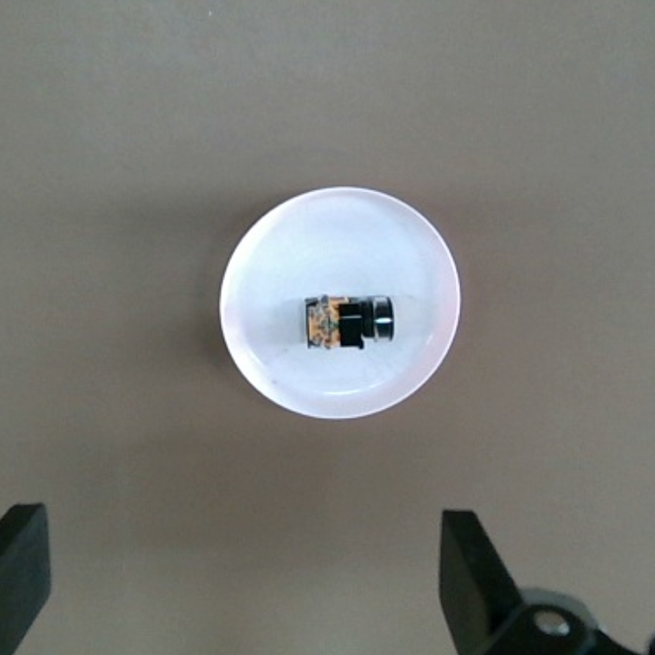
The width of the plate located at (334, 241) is 18.5 cm.
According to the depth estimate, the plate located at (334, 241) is 51.5 cm from the camera.
